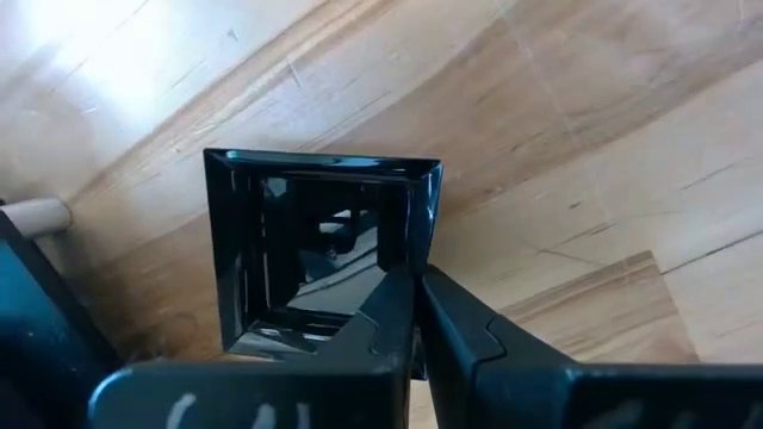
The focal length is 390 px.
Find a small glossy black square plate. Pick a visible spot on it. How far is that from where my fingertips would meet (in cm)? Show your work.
Where the fingertips would meet: pixel (419, 285), depth ≈ 11.0 cm
Small glossy black square plate: pixel (322, 218), depth ≈ 11.1 cm
Ahead = object depth - fingertip depth = 11.1 - 11.0 = 0.1 cm
Right of the fingertips ≈ -2.8 cm
Down from the fingertips ≈ -1.9 cm
Total distance = sqrt(ahead^2 + right^2 + down^2) = sqrt(0.1^2 + (-2.8)^2 + (-1.9)^2) = 3.4 cm
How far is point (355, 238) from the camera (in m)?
0.11
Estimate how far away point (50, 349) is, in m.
0.11
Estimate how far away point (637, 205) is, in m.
0.10
